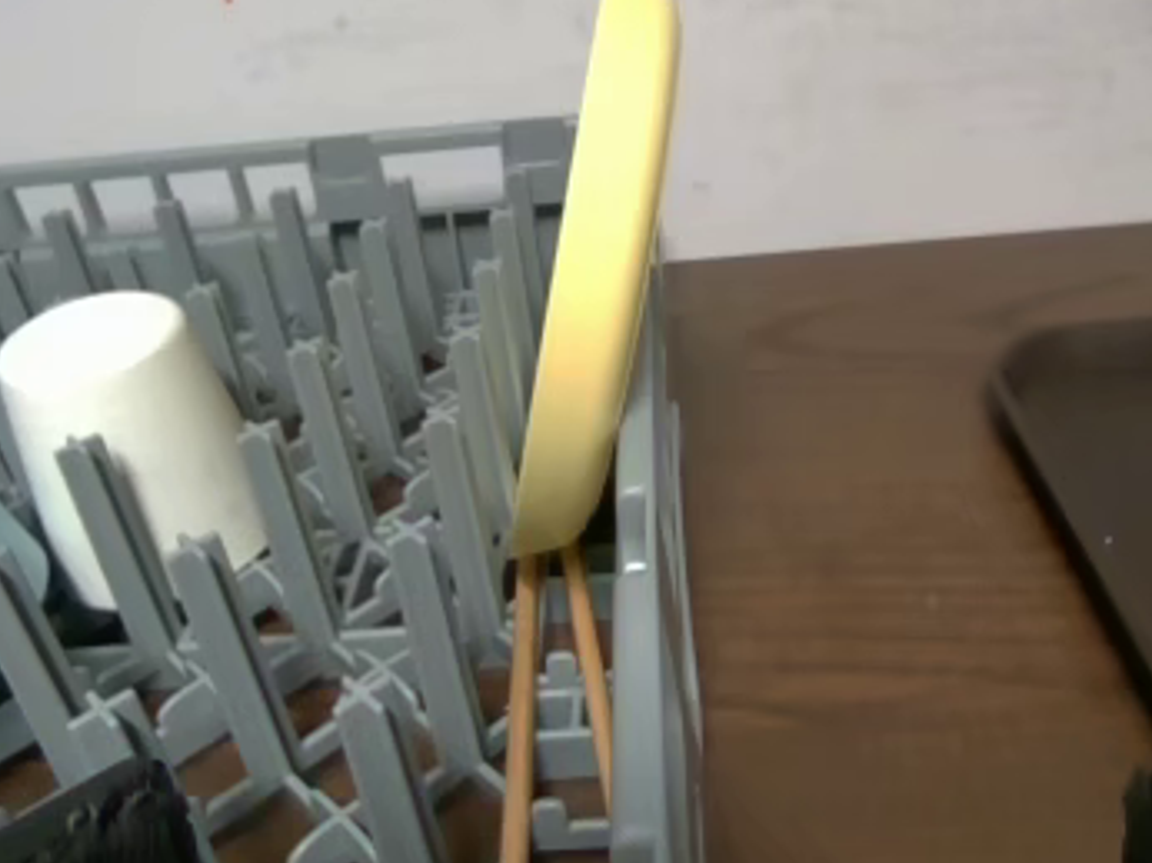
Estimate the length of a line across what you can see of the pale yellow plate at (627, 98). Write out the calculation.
Physical span ≈ 2.1 cm
Edge pixels: (559, 251), (648, 266)
Apparent span = √((648 - 559)² + (266 - 251)²) = 90 px
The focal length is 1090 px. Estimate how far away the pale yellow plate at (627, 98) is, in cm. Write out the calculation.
Distance from the camera = focal length · physical span / apparent span = 1090 · 2.1 / 90 = 25.4 cm
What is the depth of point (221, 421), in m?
0.351
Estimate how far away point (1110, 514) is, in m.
0.385
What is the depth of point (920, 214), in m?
0.605
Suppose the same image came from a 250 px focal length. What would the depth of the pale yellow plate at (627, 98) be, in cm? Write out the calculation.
Distance from the camera = focal length · physical span / apparent span = 250 · 2.1 / 90 = 5.8 cm
